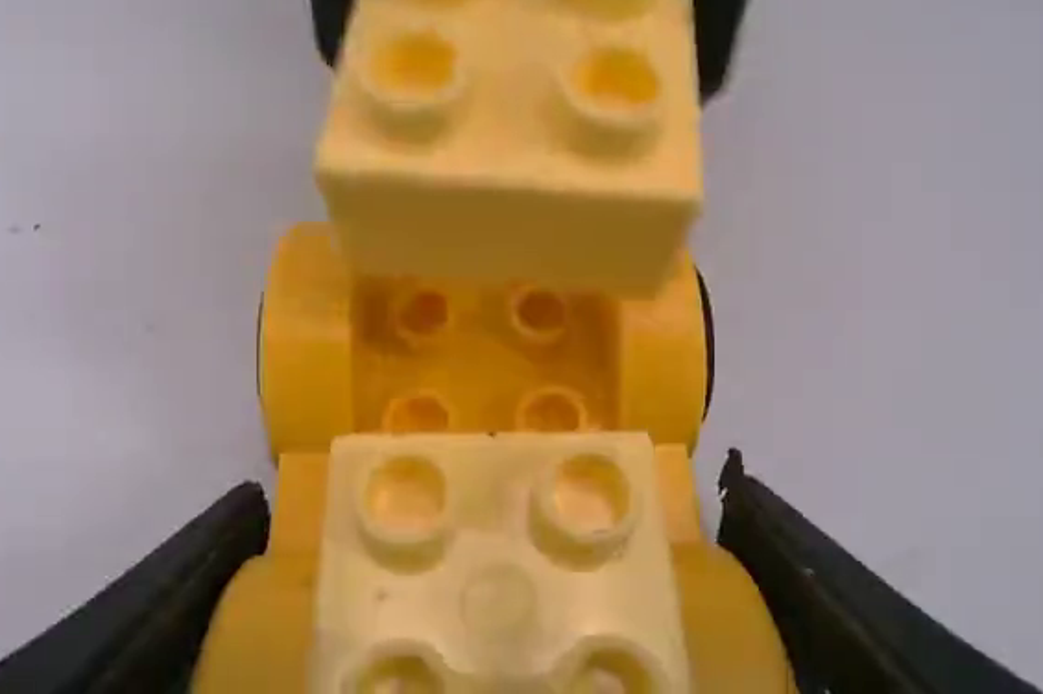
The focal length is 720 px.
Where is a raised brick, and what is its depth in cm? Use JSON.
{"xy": [512, 218], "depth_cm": 6.4}
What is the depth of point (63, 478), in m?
0.109
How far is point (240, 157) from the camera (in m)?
0.150
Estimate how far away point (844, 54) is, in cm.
17.8
